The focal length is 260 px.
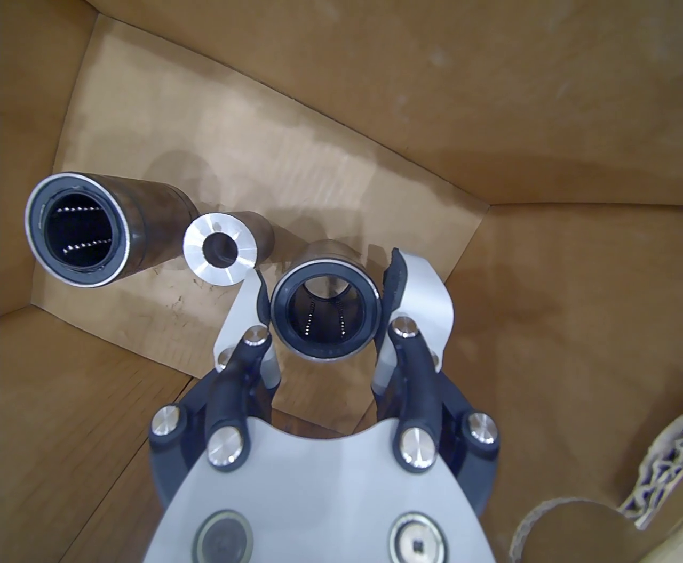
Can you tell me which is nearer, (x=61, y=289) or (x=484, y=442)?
(x=484, y=442)

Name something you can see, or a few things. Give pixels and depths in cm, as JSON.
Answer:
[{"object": "large bearing", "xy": [80, 230], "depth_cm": 12.1}, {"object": "box floor", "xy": [370, 195], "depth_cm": 16.7}, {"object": "shorter bearing", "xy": [325, 314], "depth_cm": 13.4}, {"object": "sleeve", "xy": [222, 250], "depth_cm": 13.8}]

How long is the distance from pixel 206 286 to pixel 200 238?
68 millimetres

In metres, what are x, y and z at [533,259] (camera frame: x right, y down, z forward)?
(0.102, -0.006, 0.121)

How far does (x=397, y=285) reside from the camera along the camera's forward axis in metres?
0.094

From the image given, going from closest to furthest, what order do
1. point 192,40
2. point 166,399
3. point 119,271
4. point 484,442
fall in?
point 484,442 → point 119,271 → point 192,40 → point 166,399

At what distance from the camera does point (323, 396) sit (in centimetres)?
20.6

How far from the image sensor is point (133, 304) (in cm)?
18.4

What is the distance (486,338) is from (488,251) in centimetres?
5.6

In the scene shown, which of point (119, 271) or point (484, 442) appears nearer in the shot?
point (484, 442)

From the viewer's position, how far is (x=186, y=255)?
128 mm

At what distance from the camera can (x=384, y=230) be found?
0.173 metres

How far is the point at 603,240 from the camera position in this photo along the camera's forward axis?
0.297 feet

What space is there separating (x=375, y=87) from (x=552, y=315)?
0.120 meters

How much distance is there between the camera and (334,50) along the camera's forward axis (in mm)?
88

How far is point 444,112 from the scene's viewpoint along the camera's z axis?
9.4 centimetres

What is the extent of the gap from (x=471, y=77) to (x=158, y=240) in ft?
0.486

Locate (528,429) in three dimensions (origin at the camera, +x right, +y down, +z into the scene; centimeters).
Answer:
(7.7, 6.2, 9.1)
